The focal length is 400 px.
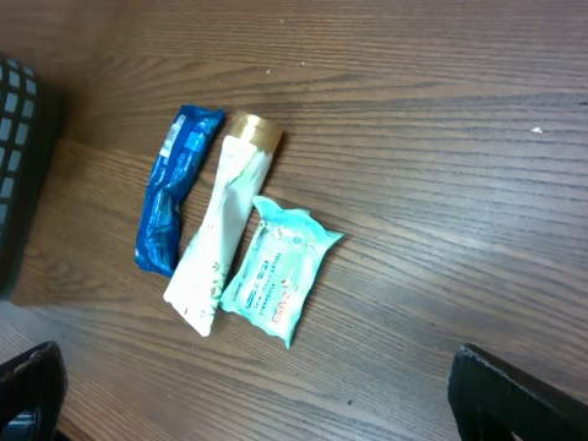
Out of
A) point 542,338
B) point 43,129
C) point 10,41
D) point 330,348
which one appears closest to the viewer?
point 542,338

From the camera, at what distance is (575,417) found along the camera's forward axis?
0.066 meters

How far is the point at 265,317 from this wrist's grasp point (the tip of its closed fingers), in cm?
26.7

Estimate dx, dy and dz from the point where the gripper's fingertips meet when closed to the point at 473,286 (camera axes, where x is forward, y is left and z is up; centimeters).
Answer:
(22.7, -14.7, -1.6)

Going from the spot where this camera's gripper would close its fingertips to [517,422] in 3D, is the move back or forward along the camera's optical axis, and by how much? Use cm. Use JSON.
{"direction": "back", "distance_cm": 1.8}

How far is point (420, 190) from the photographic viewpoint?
34.1 centimetres

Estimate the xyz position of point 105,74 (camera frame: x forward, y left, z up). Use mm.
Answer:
(500, 248, 194)

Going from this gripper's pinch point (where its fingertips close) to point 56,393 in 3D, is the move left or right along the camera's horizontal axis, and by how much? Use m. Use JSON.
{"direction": "left", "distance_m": 0.045}

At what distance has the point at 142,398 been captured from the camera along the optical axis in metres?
0.436

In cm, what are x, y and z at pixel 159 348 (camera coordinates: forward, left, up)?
(43.1, 15.0, -14.3)

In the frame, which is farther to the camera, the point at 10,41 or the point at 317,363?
the point at 10,41

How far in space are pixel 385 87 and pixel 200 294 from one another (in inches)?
10.08

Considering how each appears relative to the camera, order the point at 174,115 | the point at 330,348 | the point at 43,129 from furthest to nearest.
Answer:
the point at 43,129 → the point at 174,115 → the point at 330,348

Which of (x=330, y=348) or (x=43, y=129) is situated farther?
(x=43, y=129)

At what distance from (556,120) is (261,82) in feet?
0.839

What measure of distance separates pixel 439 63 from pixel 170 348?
38.3cm

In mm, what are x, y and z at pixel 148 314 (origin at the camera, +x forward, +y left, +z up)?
(441, 167, -107)

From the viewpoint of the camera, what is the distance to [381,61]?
1.187 ft

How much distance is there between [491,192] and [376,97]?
12.5cm

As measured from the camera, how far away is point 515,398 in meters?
0.076

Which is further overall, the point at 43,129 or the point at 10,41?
the point at 10,41

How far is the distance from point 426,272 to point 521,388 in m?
0.268

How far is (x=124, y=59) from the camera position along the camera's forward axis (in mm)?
489

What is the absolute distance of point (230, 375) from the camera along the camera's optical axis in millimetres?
395

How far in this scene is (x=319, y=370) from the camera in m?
0.362

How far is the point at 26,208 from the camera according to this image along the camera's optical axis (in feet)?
1.729

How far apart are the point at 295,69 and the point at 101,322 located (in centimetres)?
37.4
